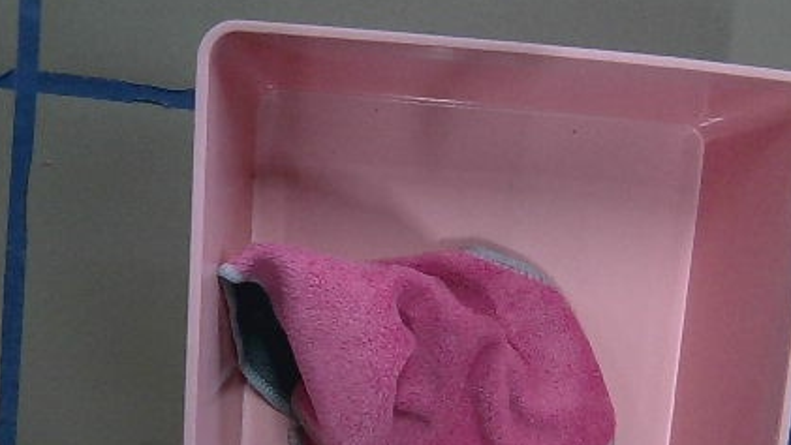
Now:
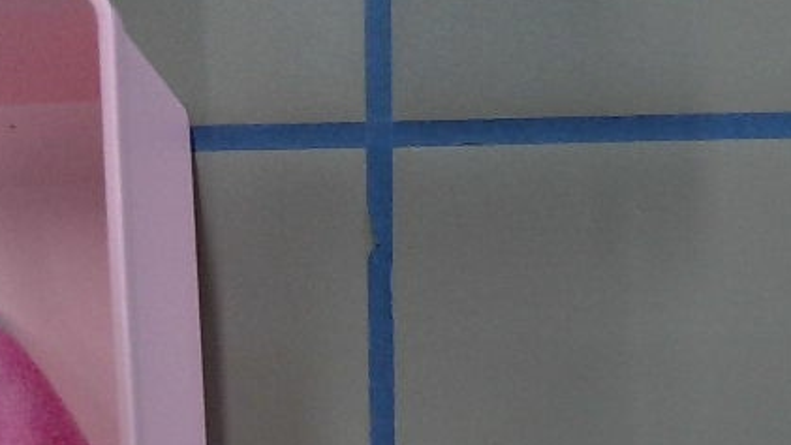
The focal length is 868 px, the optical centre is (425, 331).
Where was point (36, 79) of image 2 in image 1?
[639, 109]
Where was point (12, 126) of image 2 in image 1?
[577, 133]
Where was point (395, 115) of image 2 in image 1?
out of view
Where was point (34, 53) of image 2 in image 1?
[681, 100]
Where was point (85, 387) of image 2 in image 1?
[601, 337]
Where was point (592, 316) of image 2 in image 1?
out of view
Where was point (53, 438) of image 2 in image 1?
[592, 375]
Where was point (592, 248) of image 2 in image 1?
out of view
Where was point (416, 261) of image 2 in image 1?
out of view
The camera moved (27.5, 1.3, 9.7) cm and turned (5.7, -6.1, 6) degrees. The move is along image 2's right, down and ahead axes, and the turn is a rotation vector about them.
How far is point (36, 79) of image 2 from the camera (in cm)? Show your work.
In image 1: (639, 109)
Lens distortion: small
Without the rotation = (639, 109) rotated by (-5.7, 6.1, -6) degrees = (714, 168)
Disparity in x = 714 - 36 = 678 px
Pixels from centre = 714 - 425 = 289 px
Depth = (focal length * move right - pixels from centre * move ahead) / disparity = (868 * 27.5 - 289 * 9.7) / 678 = (23870 - 2803.3) / 678 = 21066.7 / 678 = 31.1 cm
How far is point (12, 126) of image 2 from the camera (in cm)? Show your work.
In image 1: (577, 133)
Lens distortion: small
Without the rotation = (577, 133) rotated by (-5.7, 6.1, -6) degrees = (653, 199)
Disparity in x = 653 - 12 = 641 px
Pixels from centre = 653 - 425 = 228 px
Depth = (focal length * move right - pixels from centre * move ahead) / disparity = (868 * 27.5 - 228 * 9.7) / 641 = (23870 - 2211.6) / 641 = 21658.4 / 641 = 33.8 cm
